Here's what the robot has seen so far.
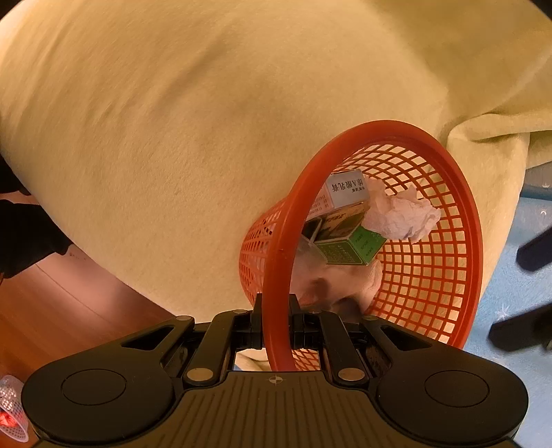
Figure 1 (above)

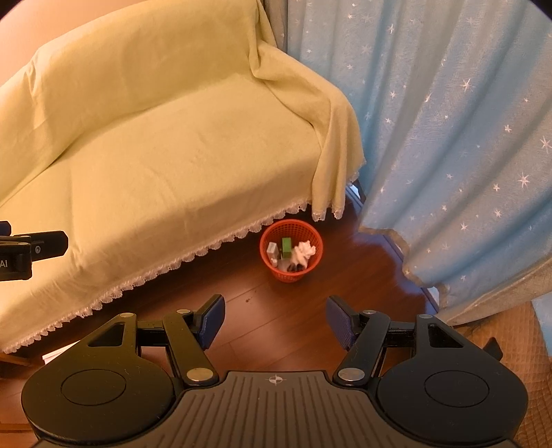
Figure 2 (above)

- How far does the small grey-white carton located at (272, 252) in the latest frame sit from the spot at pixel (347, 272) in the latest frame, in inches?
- 13.1 in
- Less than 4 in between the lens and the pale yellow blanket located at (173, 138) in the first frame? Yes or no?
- No
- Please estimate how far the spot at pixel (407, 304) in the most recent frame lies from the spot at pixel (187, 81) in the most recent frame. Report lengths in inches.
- 48.7 in
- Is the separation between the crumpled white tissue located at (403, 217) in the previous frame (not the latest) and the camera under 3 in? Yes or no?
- No
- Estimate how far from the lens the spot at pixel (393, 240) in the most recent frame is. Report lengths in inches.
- 36.5 in
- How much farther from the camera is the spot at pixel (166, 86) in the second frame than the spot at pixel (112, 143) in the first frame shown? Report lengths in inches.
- 21.2 in
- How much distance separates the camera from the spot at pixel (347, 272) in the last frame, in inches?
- 39.3 in
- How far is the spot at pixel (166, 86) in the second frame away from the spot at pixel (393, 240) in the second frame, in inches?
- 40.9 in
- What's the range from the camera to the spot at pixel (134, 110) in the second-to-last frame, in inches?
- 8.6 in
